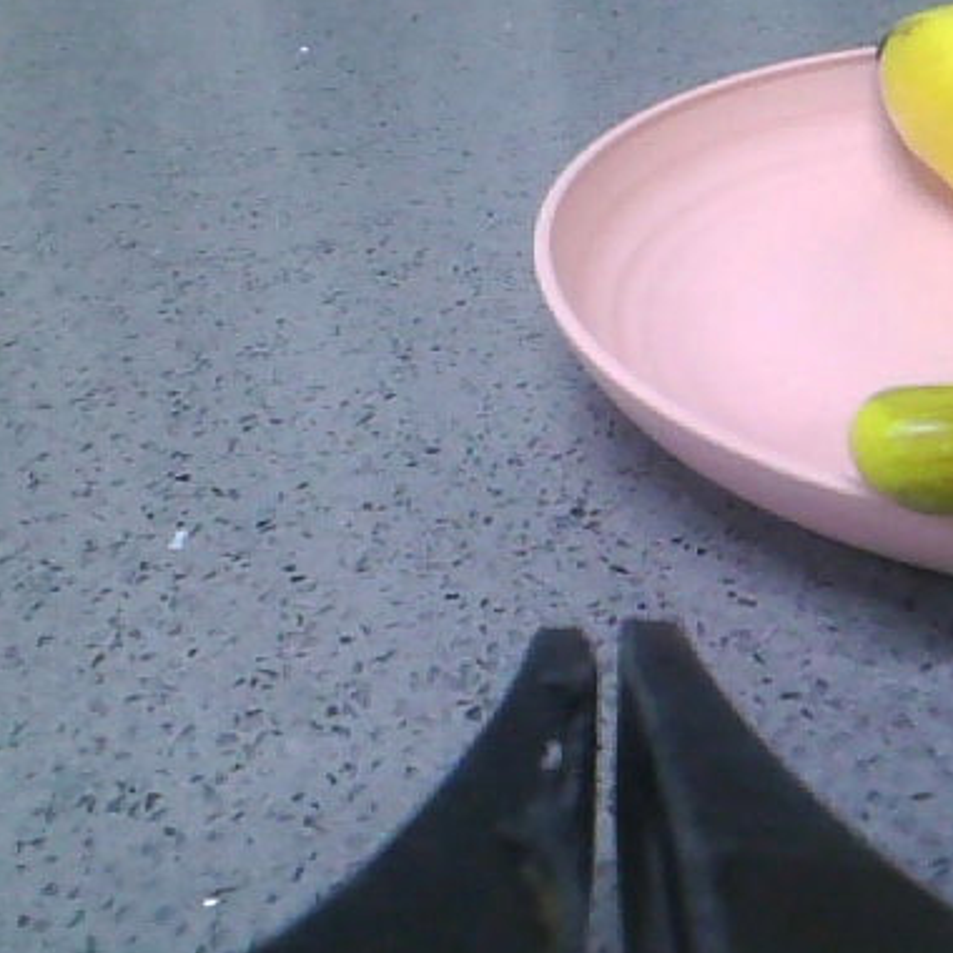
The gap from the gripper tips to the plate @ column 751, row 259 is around 18.6 centimetres.
